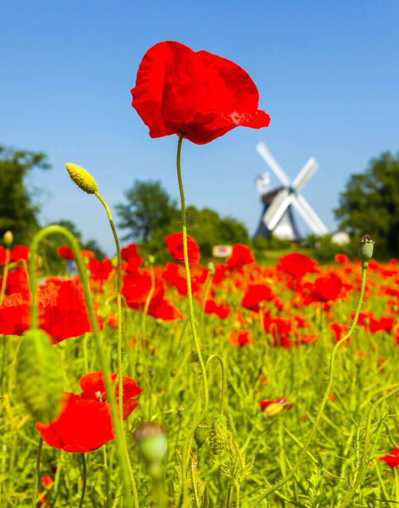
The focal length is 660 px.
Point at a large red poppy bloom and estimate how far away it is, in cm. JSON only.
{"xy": [194, 93], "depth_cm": 38.9}
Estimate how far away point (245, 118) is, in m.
0.385
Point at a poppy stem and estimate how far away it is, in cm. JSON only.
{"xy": [194, 333], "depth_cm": 35.9}
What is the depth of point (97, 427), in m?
0.417
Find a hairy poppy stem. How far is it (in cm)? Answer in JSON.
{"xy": [119, 307], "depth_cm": 36.8}
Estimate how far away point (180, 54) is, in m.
0.385
